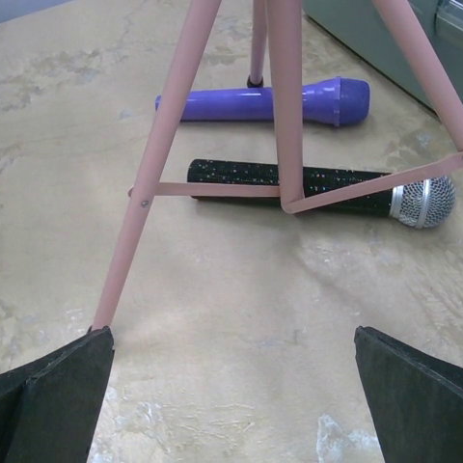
> Which side of the frame, right or left, would you cut away to lose the purple microphone at (336, 96) while keeping the black silver-headed microphone at (418, 203)?
(A) left
(B) right
(A) left
> If the black silver-headed microphone at (418, 203) were in the middle of the frame, which direction, left or right, would the camera turn to put the purple microphone at (336, 96) there instead?
(A) right
(B) left
(B) left
> Is the sign of range_to(the black silver-headed microphone at (418, 203)) minus range_to(the tripod at (418, 53)) positive or negative?
(A) negative
(B) positive
(B) positive
> Which way does the tripod at (418, 53) travel if it's shoved outward, away from the photo's middle, right or left?
(A) left
(B) right
(B) right
> If you covered the half of the photo that doesn't show the tripod at (418, 53), which half would stay visible, left or right?
(A) left
(B) right
(B) right
> If a robot cleared objects in order of distance from the camera, nearest first, would the purple microphone at (336, 96) be cleared before the tripod at (418, 53)?
(A) no
(B) yes
(A) no
